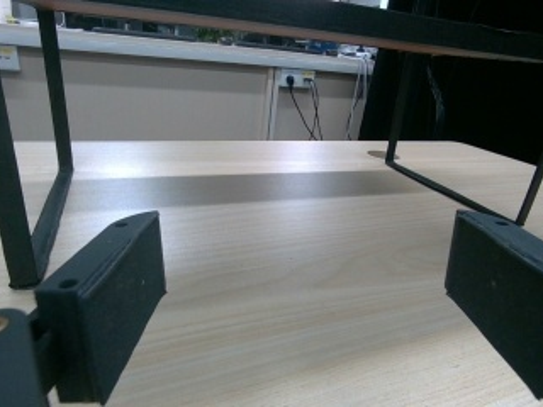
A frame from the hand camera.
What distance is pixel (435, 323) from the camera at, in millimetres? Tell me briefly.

The distance between the lens and pixel (435, 323) is 186 mm.

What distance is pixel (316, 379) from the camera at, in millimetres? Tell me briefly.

The distance between the lens and pixel (316, 379) is 146 mm.

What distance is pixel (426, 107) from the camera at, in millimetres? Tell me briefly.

The distance between the lens and pixel (426, 107) is 1224 mm.

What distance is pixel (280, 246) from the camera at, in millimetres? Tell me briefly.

The distance between the lens and pixel (280, 246) is 244 mm.

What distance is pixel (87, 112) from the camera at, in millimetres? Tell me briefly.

The distance between the lens and pixel (87, 112) is 1311 mm.

